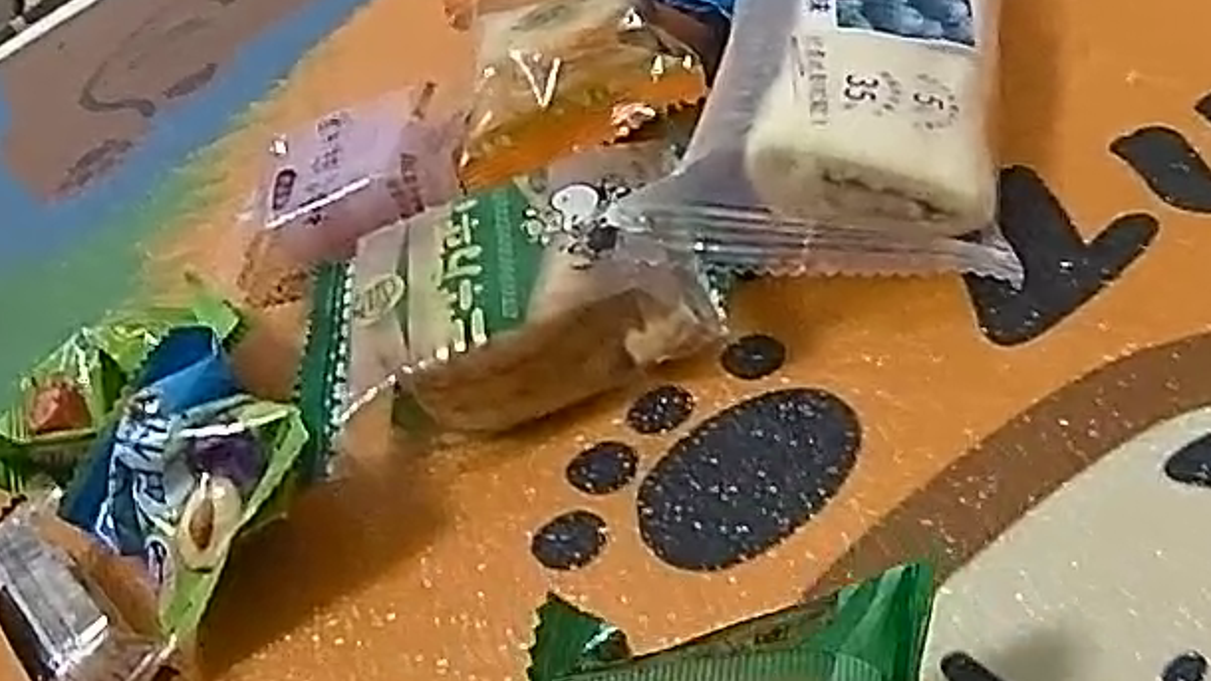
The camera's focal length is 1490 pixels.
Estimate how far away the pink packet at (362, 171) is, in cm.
31.3
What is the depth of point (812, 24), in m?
0.251
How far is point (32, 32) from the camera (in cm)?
56.0
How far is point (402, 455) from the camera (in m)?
0.266
